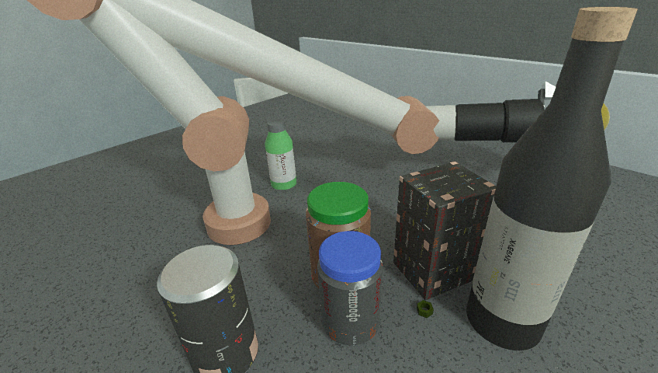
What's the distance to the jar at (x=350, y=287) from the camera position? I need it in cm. 30.7 centimetres
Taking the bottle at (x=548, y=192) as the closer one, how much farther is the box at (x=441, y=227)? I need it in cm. 9.4 centimetres
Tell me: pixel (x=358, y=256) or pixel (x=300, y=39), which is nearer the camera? pixel (x=358, y=256)
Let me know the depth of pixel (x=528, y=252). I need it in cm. 28.3 centimetres
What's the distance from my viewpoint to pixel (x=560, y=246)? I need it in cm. 27.2 centimetres
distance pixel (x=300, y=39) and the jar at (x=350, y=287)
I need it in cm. 100.0 centimetres
